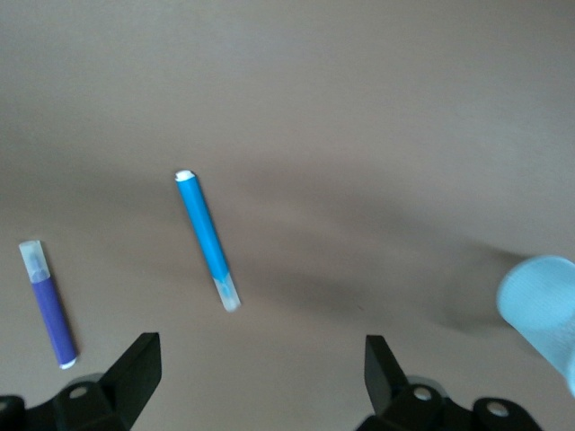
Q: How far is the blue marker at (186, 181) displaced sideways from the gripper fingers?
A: 7.1 centimetres to the left
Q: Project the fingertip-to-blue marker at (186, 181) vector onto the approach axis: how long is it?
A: 12.7 centimetres
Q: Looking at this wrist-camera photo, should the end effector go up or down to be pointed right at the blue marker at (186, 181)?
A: up
